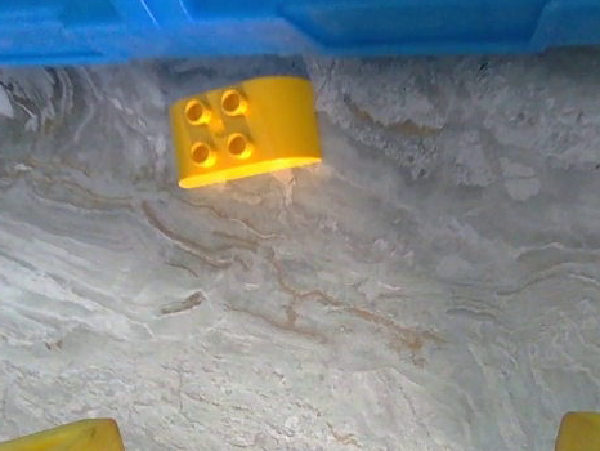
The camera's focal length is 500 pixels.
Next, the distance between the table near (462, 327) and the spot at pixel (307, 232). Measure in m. 0.070 m
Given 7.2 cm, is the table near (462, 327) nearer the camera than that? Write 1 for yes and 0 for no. 0
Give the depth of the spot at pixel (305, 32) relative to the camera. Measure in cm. 15.9 cm
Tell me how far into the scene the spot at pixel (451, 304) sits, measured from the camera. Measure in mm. 180 mm
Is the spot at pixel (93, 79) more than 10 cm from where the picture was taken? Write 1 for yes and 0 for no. 1
